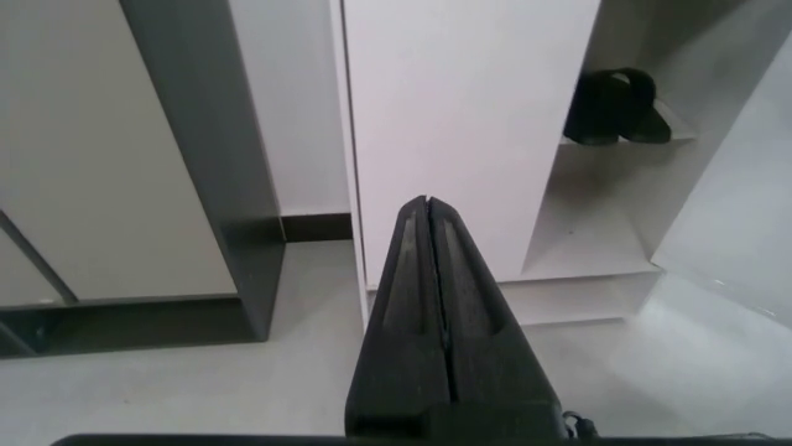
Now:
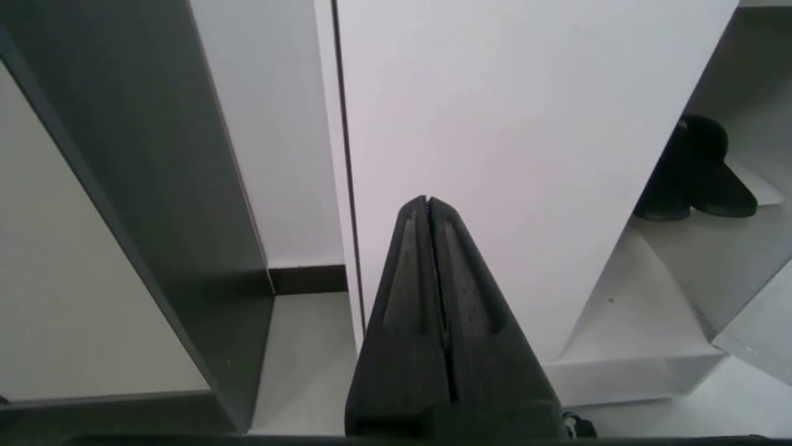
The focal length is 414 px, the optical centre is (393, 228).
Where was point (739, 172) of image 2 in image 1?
[662, 111]
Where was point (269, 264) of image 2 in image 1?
[281, 212]
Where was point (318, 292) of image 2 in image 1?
[326, 240]
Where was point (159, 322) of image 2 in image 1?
[203, 223]
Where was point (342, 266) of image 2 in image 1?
[347, 215]
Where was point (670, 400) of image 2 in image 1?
[623, 320]
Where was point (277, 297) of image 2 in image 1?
[288, 244]
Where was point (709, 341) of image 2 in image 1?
[648, 259]
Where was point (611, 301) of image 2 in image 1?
[571, 233]
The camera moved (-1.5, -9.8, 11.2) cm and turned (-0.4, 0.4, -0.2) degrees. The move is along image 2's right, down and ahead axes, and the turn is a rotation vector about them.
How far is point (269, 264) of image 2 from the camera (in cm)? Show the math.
Match in image 1: (281, 212)
Lens distortion: small
Without the rotation = (281, 212) rotated by (0.4, -0.4, 0.2) degrees = (278, 209)
Disparity in y = 209 - 264 = -55 px
Pixels from centre = 209 - 228 = -19 px
Depth = (focal length * move down - pixels from centre * move ahead) / disparity = (414 * (-9.8) - (-19) * 11.2) / (-55) = (-4057.2 - (-212.8)) / (-55) = -3844.4 / (-55) = 69.9 cm
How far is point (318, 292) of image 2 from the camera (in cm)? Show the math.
Match in image 1: (326, 240)
Lens distortion: small
Without the rotation = (326, 240) rotated by (0.4, -0.4, 0.2) degrees = (323, 237)
Disparity in y = 237 - 292 = -55 px
Pixels from centre = 237 - 228 = 9 px
Depth = (focal length * move down - pixels from centre * move ahead) / disparity = (414 * (-9.8) - 9 * 11.2) / (-55) = (-4057.2 - 100.8) / (-55) = -4158 / (-55) = 75.6 cm
